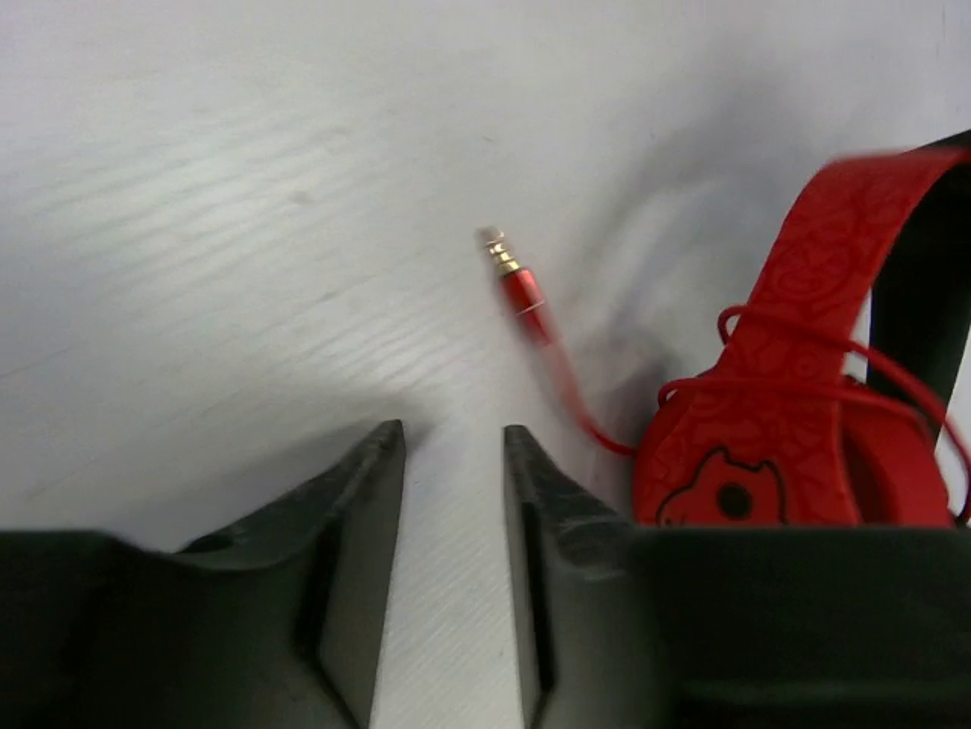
The gripper's remaining advance to be level with the red headband at pixel (845, 245) is 4.4 cm.
The lateral shift required before the jaws line up with the ear cup at pixel (744, 476) is 7.7 cm to the right.
